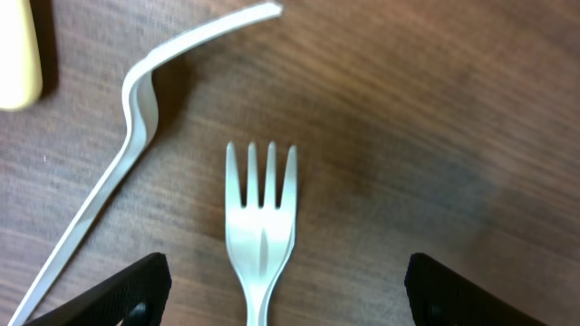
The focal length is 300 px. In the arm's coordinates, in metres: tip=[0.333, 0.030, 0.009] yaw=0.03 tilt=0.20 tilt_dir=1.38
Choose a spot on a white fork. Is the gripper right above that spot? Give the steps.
White fork: at (260, 226)
Where the gripper would land: (285, 238)
Error right in the picture ≈ -0.010 m
Error up in the picture ≈ 0.005 m
Picture right, in the arm's axes = (cos(yaw), sin(yaw)) = (cos(0.03), sin(0.03)) = (1.000, 0.030)
Picture up, in the arm's axes = (-sin(yaw), cos(yaw)) = (-0.030, 1.000)
Move = error right * picture right + error up * picture up = -0.010 * (1.000, 0.030) + 0.005 * (-0.030, 1.000) = (-0.010, 0.005) m
Goal = tip + move = (0.333, 0.030) + (-0.010, 0.005) = (0.323, 0.035) m
Distance to move = sqrt((-0.010)^2 + 0.005^2) = 0.011 m
Lined up (within 0.02 m)? 0.011 < 0.02, so yes
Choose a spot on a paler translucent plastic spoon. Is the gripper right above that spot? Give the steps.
Paler translucent plastic spoon: at (140, 100)
Where the gripper would land: (285, 238)
Error right in the picture ≈ -0.047 m
Error up in the picture ≈ 0.051 m
Picture right, in the arm's axes = (cos(yaw), sin(yaw)) = (cos(0.03), sin(0.03)) = (1.000, 0.030)
Picture up, in the arm's axes = (-sin(yaw), cos(yaw)) = (-0.030, 1.000)
Move = error right * picture right + error up * picture up = -0.047 * (1.000, 0.030) + 0.051 * (-0.030, 1.000) = (-0.049, 0.050) m
Goal = tip + move = (0.333, 0.030) + (-0.049, 0.050) = (0.284, 0.080) m
Distance to move = sqrt((-0.049)^2 + 0.050^2) = 0.070 m
Lined up (within 0.02 m)? 0.070 >= 0.02, so no
